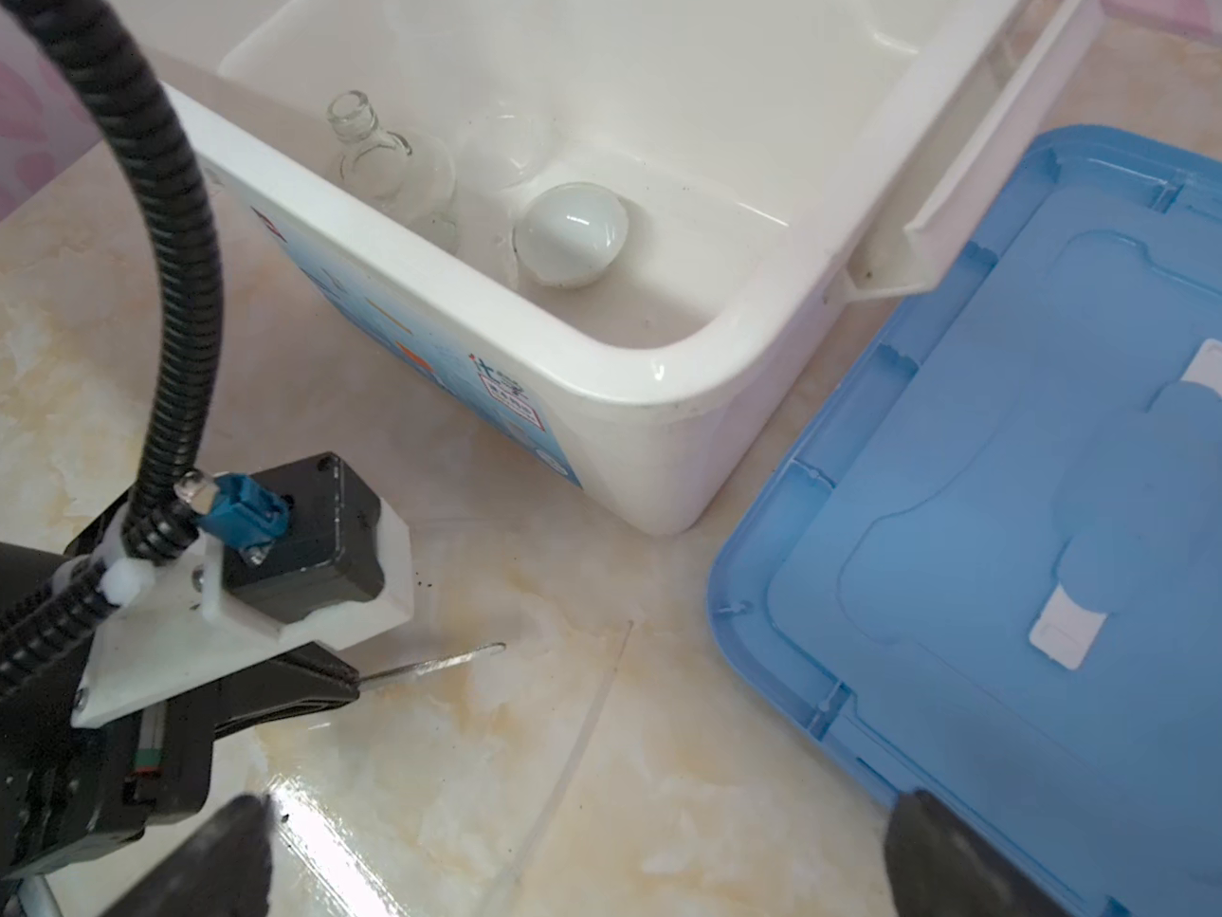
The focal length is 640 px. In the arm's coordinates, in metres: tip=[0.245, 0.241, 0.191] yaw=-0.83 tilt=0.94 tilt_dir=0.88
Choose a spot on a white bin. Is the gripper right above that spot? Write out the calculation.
White bin: pixel (780, 34)
Going straight down, the gripper lands at: (651, 812)
Gap right in the picture ≈ 0.080 m
Gap up in the picture ≈ 0.292 m
Picture right, in the arm's axes = (cos(yaw), sin(yaw)) = (cos(-0.83), sin(-0.83)) = (0.675, -0.738)
Picture up, in the arm's axes = (-sin(yaw), cos(yaw)) = (0.738, 0.675)
Move = gap right × picture right + gap up × picture up = 0.080 × (0.675, -0.738) + 0.292 × (0.738, 0.675) = (0.269, 0.138) m
New position = tip + move = (0.245, 0.241) + (0.269, 0.138) = (0.514, 0.379) m
Length of the move = √(0.269² + 0.138²) = 0.302 m
Lined up (within 0.02 m)? 0.302 ≥ 0.02, so no
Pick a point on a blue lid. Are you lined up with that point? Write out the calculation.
Blue lid: pixel (1103, 579)
Going straight down, the gripper lands at: (651, 812)
Gap right in the picture ≈ 0.186 m
Gap up in the picture ≈ 0.078 m
Picture right, in the arm's axes = (cos(yaw), sin(yaw)) = (cos(-0.83), sin(-0.83)) = (0.675, -0.738)
Picture up, in the arm's axes = (-sin(yaw), cos(yaw)) = (0.738, 0.675)
Move = gap right × picture right + gap up × picture up = 0.186 × (0.675, -0.738) + 0.078 × (0.738, 0.675) = (0.183, -0.085) m
New position = tip + move = (0.245, 0.241) + (0.183, -0.085) = (0.428, 0.156) m
Length of the move = √(0.183² + (-0.085)²) = 0.202 m
Lined up (within 0.02 m)? 0.202 ≥ 0.02, so no
